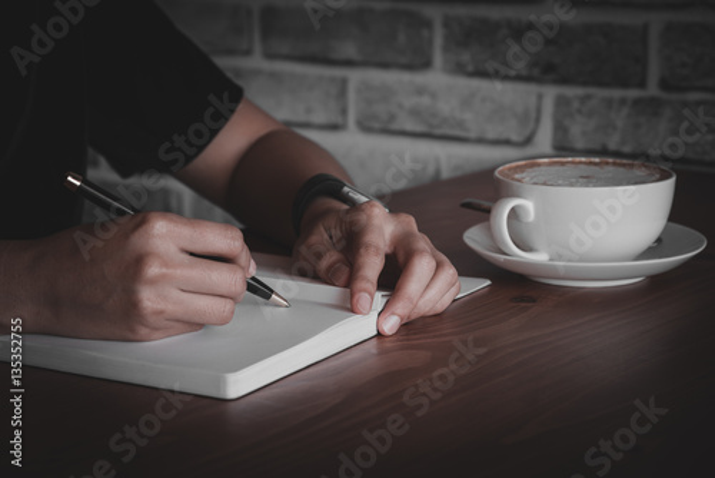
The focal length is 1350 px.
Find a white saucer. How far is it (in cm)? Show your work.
Location: (595, 271)
Edges: (478, 254), (704, 248)
Apparent size = sqrt((704 - 478)^2 + (254 - 248)^2) = 226 px
True size ≈ 13.9 cm
Distance from the camera = focal length * true size / apparent size = 1350 * 13.9 / 226 = 83.0 cm
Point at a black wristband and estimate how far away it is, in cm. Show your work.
Location: (325, 191)
Edges: (293, 203), (373, 198)
Apparent size = sqrt((373 - 293)^2 + (203 - 198)^2) = 80 px
True size ≈ 5.5 cm
Distance from the camera = focal length * true size / apparent size = 1350 * 5.5 / 80 = 92.8 cm
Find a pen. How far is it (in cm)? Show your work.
Location: (127, 211)
Edges: (65, 179), (288, 305)
Apparent size = sqrt((288 - 65)^2 + (305 - 179)^2) = 256 px
True size ≈ 14.7 cm
Distance from the camera = focal length * true size / apparent size = 1350 * 14.7 / 256 = 77.5 cm
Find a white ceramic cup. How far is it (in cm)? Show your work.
Location: (579, 208)
Edges: (491, 213), (671, 203)
Apparent size = sqrt((671 - 491)^2 + (213 - 203)^2) = 180 px
True size ≈ 11.1 cm
Distance from the camera = focal length * true size / apparent size = 1350 * 11.1 / 180 = 83.2 cm
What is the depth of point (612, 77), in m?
1.20
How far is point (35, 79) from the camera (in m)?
1.01
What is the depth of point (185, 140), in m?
1.06
